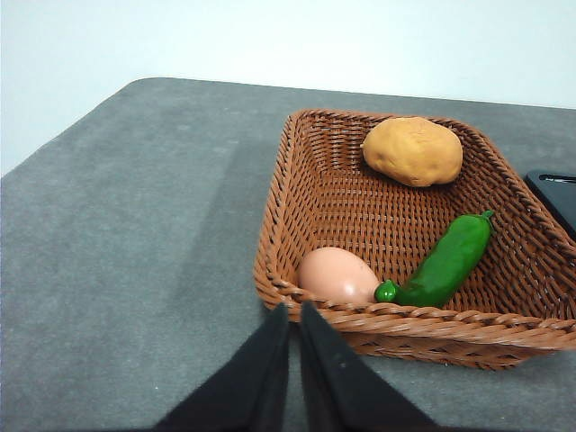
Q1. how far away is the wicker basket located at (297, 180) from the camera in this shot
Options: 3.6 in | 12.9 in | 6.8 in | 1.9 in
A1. 12.9 in

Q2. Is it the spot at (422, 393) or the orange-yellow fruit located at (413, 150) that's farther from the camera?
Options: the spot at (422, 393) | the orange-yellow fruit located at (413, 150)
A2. the orange-yellow fruit located at (413, 150)

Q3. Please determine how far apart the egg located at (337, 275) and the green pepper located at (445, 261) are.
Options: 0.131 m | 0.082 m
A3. 0.082 m

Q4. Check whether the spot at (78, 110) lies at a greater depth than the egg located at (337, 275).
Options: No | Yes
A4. Yes

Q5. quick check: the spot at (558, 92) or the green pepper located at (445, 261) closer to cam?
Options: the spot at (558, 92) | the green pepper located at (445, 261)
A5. the green pepper located at (445, 261)

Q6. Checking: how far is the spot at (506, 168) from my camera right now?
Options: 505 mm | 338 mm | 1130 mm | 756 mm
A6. 338 mm

